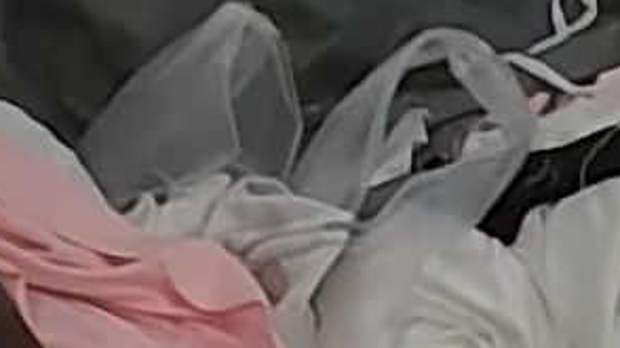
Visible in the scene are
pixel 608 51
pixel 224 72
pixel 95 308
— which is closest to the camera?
pixel 95 308

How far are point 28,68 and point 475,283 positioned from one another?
0.45 metres

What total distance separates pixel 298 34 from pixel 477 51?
23.7cm

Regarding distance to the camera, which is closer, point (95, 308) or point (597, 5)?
point (95, 308)

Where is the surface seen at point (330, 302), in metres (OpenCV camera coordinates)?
(0.014, 0.089, 0.921)

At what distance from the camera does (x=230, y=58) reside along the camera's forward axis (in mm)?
1025

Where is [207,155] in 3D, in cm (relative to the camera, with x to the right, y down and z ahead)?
(-8.1, -1.5, 107.9)

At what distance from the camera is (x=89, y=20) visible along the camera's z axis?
1092 millimetres

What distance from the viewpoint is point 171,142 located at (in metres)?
1.09

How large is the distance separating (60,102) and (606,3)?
575mm

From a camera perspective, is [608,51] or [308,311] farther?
[608,51]

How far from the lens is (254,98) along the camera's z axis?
108.7cm

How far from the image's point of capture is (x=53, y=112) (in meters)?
1.15

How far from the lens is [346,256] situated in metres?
0.92

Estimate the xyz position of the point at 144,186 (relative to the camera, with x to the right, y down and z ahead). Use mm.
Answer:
(-127, 10, 1054)

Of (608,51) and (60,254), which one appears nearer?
(60,254)

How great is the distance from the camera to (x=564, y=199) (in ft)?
3.04

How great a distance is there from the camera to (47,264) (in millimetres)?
879

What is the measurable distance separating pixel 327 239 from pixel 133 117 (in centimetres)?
26.1

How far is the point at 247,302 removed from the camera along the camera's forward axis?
0.88m

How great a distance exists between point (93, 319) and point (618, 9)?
0.72 metres

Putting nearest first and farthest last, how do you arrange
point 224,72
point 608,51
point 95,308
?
1. point 95,308
2. point 224,72
3. point 608,51

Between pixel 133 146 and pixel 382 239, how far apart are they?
0.876 feet
